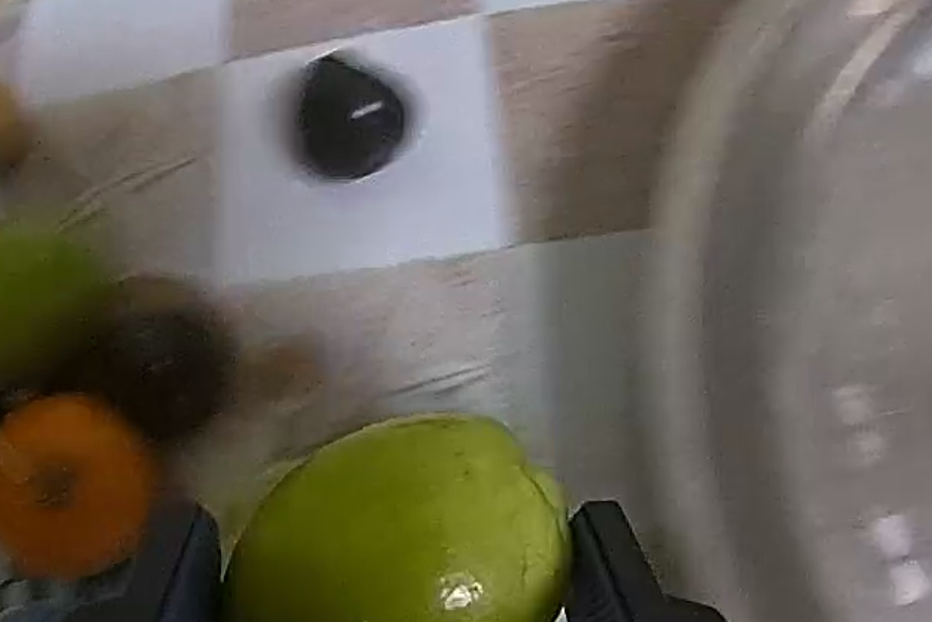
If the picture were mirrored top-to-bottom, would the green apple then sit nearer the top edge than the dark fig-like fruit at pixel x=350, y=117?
yes
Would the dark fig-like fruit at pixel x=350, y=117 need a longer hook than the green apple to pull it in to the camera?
yes
